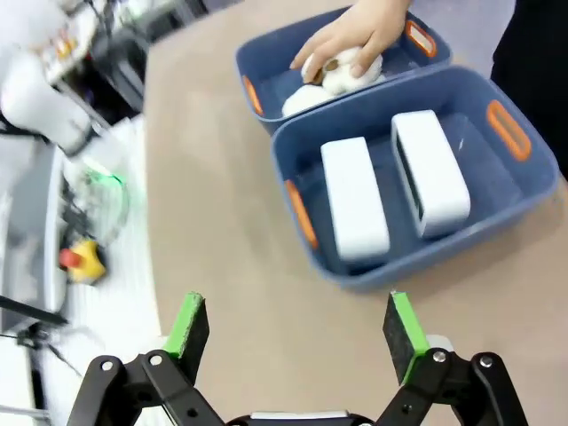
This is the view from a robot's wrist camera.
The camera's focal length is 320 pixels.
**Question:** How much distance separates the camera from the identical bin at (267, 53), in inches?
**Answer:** 18.5 inches or so.

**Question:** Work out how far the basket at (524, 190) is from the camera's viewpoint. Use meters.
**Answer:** Roughly 0.312 meters.

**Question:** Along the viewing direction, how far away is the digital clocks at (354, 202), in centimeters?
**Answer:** 30.0 centimeters from the camera.

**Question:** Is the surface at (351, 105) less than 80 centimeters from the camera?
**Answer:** Yes

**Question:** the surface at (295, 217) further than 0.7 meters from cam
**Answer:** No

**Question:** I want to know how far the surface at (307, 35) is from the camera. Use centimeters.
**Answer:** The depth is 46.0 centimeters.

